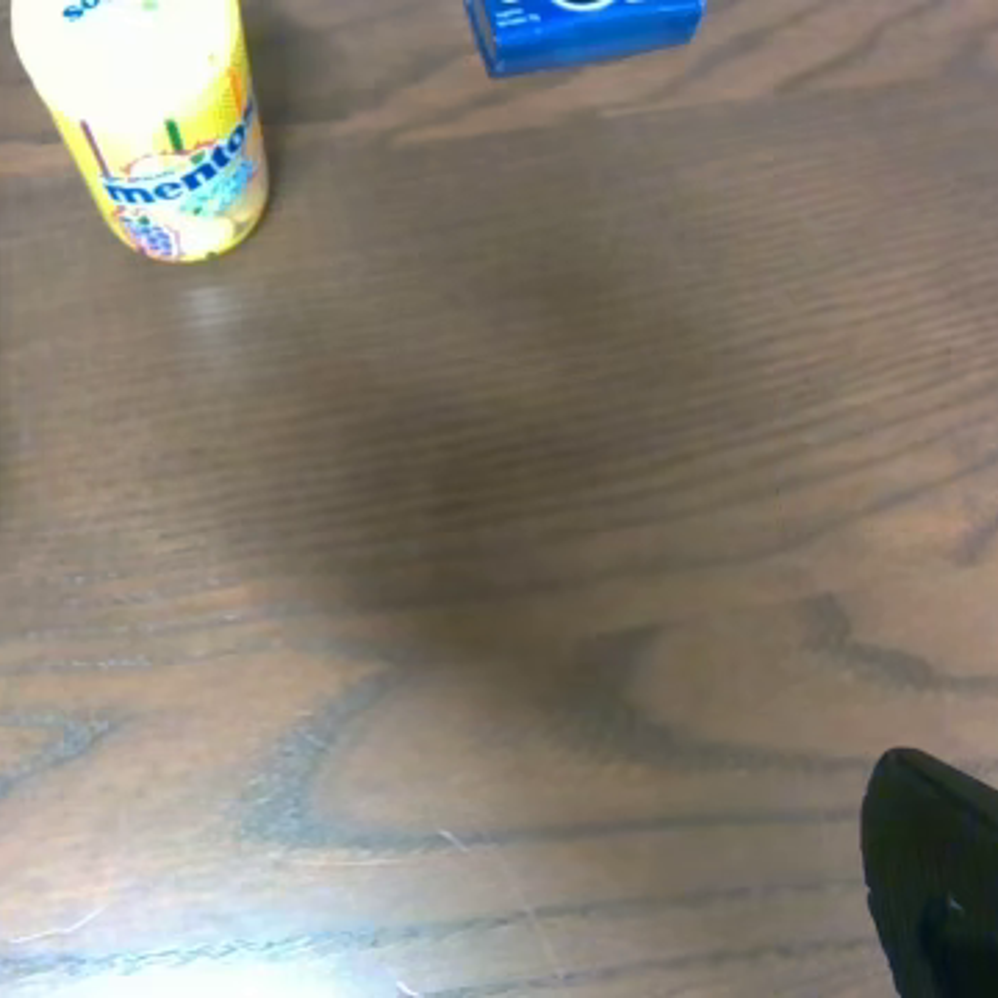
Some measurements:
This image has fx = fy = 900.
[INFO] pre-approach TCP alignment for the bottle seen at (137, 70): left 6.8 cm; up 7.5 cm
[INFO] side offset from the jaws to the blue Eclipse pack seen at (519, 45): right 3.6 cm
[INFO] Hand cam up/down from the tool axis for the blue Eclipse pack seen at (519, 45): up
